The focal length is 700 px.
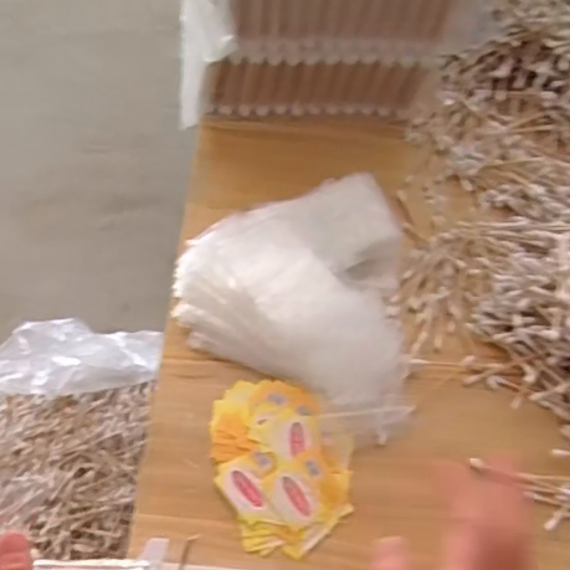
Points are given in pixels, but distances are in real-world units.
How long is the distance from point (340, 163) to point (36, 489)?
48.9 cm

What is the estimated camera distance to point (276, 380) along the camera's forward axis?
482mm

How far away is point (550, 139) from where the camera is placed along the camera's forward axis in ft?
2.013

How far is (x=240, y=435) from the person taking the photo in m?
0.457

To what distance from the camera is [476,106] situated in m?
0.641

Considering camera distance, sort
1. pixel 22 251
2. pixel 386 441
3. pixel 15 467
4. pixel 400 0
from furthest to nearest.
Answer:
pixel 22 251
pixel 15 467
pixel 400 0
pixel 386 441

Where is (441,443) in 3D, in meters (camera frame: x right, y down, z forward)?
(0.106, 0.108, 0.475)

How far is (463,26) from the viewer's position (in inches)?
22.05

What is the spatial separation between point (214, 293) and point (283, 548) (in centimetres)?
17.5

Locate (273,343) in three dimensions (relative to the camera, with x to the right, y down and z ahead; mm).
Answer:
(-8, 41, 484)

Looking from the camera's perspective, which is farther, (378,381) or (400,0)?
(400,0)

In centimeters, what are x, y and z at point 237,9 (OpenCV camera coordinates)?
(-3.6, -21.0, 53.3)

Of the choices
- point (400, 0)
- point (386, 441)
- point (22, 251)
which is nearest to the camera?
point (386, 441)

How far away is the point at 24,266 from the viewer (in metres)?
1.027

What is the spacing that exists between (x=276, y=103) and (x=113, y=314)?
486 mm

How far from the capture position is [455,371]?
1.624 ft

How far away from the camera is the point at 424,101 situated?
25.05 inches

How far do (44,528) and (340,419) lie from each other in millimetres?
434

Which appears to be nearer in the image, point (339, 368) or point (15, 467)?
point (339, 368)

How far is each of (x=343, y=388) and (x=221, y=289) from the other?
10.9cm

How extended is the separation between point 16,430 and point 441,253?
0.560 meters

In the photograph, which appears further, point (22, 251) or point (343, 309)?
point (22, 251)

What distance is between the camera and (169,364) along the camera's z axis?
0.488 meters
